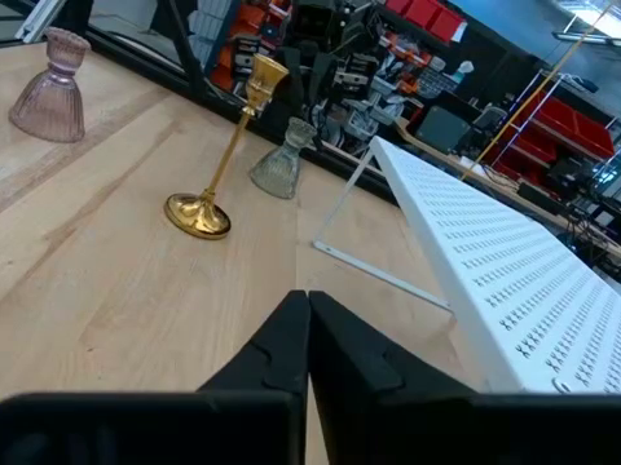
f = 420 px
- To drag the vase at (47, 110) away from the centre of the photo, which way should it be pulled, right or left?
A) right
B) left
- B)
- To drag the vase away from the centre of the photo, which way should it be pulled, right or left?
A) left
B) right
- A)
